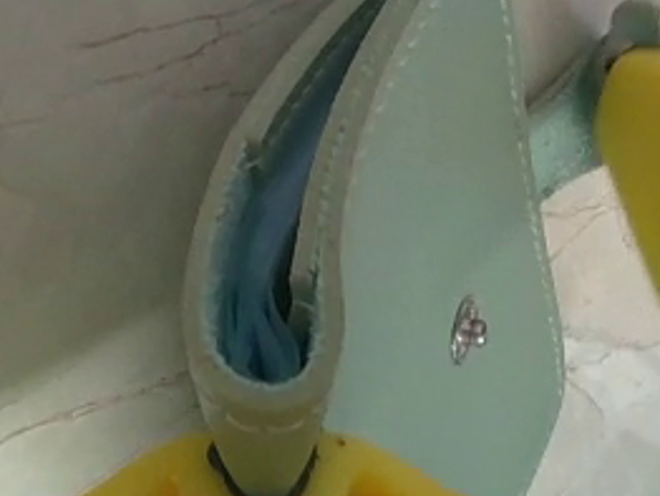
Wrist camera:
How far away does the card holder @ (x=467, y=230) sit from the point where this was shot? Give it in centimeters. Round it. ~13 cm
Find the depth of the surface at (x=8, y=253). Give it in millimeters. ~97 mm
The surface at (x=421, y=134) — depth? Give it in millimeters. ~111 mm
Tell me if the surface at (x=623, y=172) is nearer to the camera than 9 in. Yes
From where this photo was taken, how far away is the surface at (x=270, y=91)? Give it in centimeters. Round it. ~11 cm
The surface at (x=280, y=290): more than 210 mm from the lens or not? No
